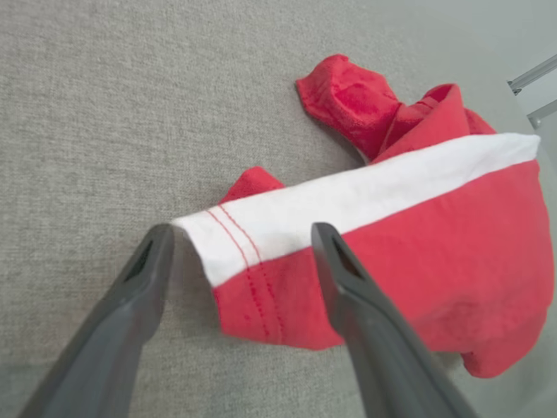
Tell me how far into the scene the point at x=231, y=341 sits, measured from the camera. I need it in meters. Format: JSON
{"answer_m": 0.14}
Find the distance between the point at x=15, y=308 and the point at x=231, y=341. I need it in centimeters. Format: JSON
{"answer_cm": 7}
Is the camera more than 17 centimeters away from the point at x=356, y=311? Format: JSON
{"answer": false}
